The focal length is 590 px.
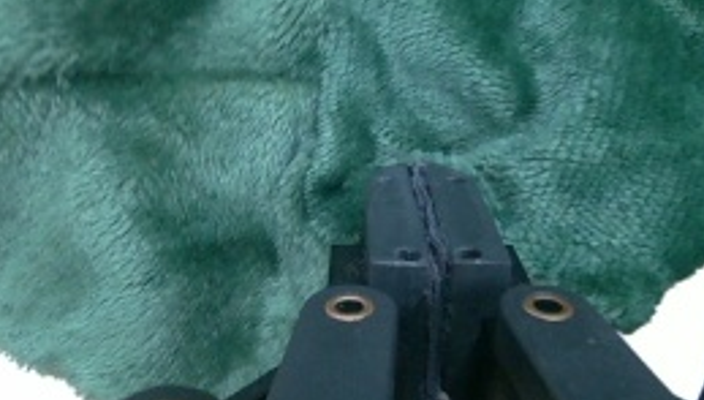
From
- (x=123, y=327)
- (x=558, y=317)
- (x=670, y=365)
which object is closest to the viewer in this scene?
(x=558, y=317)

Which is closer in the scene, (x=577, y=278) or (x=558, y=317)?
(x=558, y=317)

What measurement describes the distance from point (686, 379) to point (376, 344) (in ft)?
0.407

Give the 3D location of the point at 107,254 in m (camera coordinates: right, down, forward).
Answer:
(-0.045, 0.010, 0.107)

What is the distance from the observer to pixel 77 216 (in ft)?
0.354

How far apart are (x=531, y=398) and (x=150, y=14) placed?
9.7cm

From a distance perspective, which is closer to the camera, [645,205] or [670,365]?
[645,205]

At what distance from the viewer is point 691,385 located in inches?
5.96

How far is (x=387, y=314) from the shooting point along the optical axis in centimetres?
6.8

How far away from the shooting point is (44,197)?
108mm

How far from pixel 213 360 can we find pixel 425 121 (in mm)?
54

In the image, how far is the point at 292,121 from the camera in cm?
11.0

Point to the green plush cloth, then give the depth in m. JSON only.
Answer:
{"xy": [226, 85], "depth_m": 0.121}

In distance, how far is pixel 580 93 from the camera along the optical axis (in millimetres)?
118

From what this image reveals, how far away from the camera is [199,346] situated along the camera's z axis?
0.093 m

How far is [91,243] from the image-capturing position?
10.8 cm

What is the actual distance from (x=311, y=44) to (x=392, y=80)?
0.026m

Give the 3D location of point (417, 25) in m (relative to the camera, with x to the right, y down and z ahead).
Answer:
(0.014, -0.036, 0.121)
